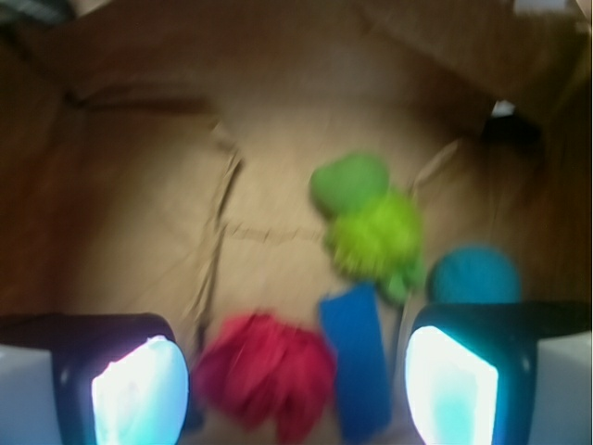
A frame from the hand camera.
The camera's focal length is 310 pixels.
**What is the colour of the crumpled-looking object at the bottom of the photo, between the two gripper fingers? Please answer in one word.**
Red

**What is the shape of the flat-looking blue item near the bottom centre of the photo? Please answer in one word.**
Rectangular

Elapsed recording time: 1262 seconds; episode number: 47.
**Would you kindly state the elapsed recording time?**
1262 seconds

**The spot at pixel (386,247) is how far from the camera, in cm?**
13.6 centimeters

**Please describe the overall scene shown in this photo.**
The photo is a blurry view of several brightly coloured objects resting on a creased brown surface that resembles cardboard. Two dark gripper fingers with brightly glowing pads enter from the lower left and lower right. The edges of the scene are dim.

